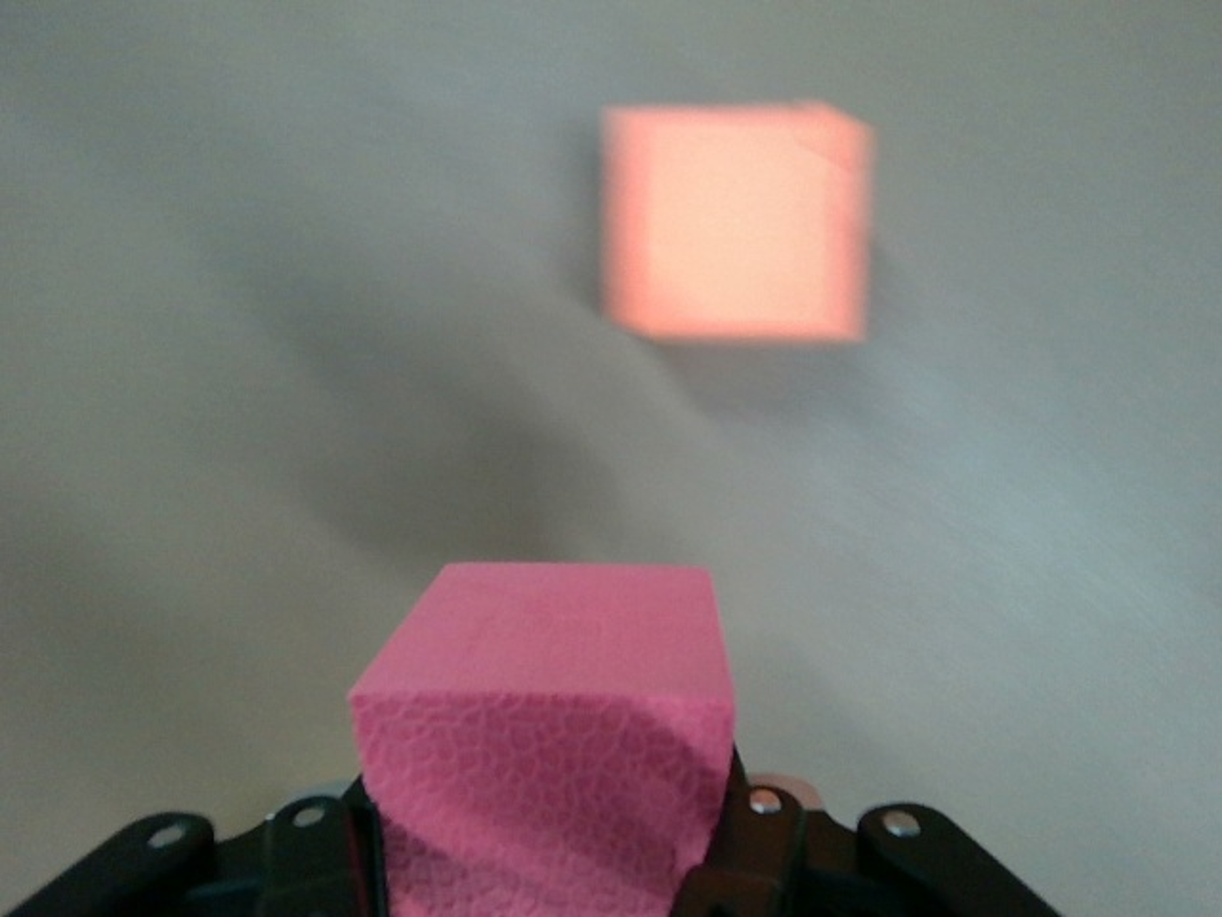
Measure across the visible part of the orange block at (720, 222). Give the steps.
Actual size ≈ 9.5 cm
Opposite edges: (602, 222), (871, 222)
Size in pixels = 871 − 602 = 269 px
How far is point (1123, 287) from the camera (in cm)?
25.0
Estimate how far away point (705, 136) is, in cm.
20.7
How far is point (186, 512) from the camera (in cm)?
29.9
